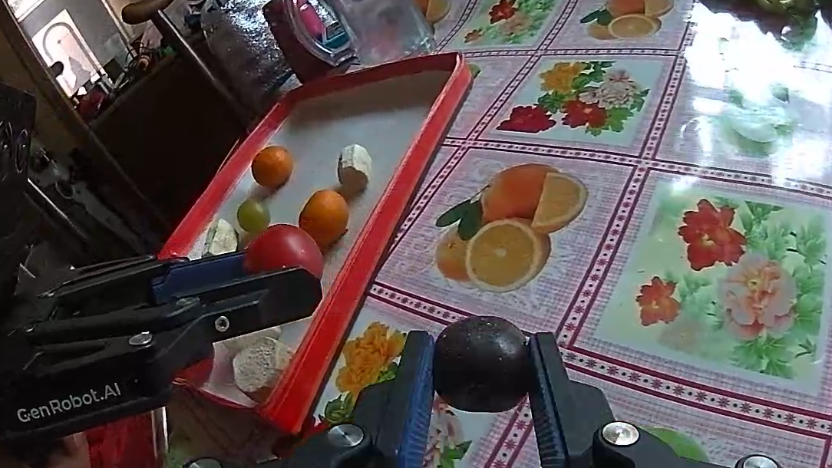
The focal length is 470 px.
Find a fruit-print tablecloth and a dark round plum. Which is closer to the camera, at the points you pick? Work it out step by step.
Fruit-print tablecloth: pixel (734, 187), depth ≈ 22.1 cm
Dark round plum: pixel (483, 361), depth ≈ 11.1 cm
Comparison: 11.1 < 22.1
Answer: dark round plum
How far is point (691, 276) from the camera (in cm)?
19.7
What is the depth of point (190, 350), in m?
0.115
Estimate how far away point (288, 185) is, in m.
0.373
